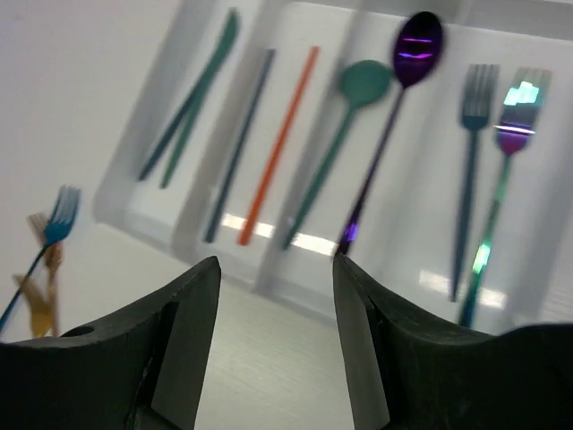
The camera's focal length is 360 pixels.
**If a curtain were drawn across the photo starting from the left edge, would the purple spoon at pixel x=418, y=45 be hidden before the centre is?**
No

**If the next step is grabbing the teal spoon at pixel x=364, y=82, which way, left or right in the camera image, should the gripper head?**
Right

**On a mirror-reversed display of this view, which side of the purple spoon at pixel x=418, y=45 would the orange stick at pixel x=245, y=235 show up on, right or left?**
Right

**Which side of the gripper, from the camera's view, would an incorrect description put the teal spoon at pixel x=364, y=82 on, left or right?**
Left

